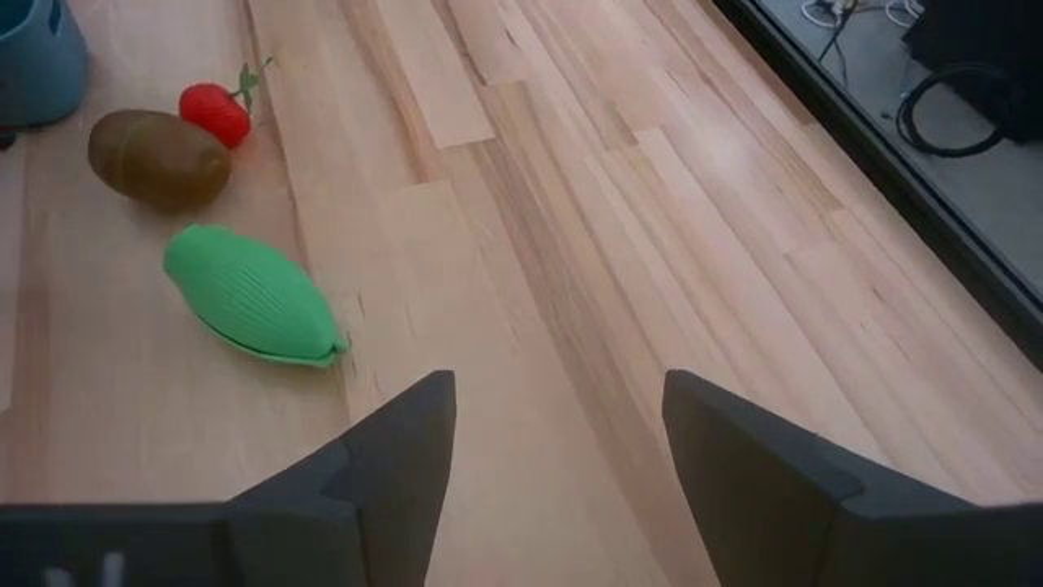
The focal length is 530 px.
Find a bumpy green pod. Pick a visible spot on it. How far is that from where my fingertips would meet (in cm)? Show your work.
Where the fingertips would meet: pixel (566, 387), depth ≈ 10.9 cm
Bumpy green pod: pixel (251, 294), depth ≈ 23.8 cm
Forward = object depth - fingertip depth = 23.8 - 10.9 = 12.9 cm
Right of the fingertips ≈ -12.9 cm
Down from the fingertips ≈ -2.0 cm
Straight-line distance = √(forward² + right² + down²) = √(12.9² + (-12.9)² + (-2.0)²) = 18.4 cm
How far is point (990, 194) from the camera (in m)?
1.622
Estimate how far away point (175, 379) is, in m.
0.253
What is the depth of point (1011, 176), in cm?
167.3
